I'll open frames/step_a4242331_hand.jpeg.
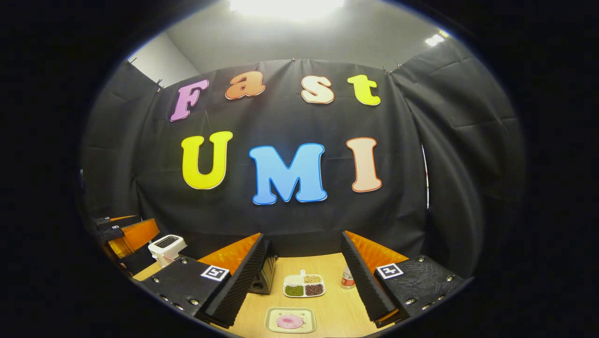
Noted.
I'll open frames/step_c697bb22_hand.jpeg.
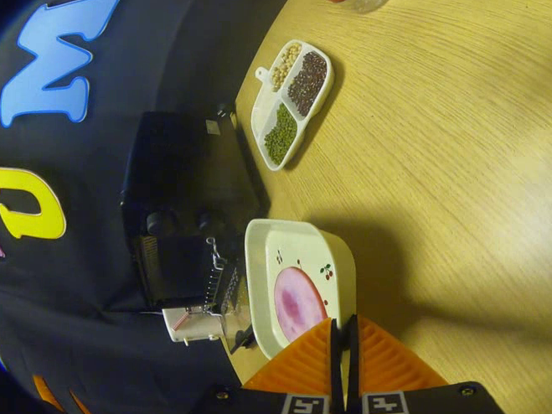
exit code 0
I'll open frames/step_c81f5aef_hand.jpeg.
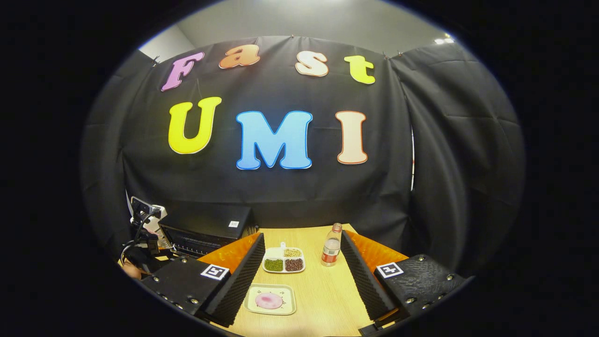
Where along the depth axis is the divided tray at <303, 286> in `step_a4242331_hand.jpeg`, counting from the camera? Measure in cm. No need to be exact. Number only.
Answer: 42
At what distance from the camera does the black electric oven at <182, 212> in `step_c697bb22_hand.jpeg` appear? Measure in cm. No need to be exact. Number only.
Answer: 30
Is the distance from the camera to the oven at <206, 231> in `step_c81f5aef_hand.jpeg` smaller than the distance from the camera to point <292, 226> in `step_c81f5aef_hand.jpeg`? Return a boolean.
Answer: true
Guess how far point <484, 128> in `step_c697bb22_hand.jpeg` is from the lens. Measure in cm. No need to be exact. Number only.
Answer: 11
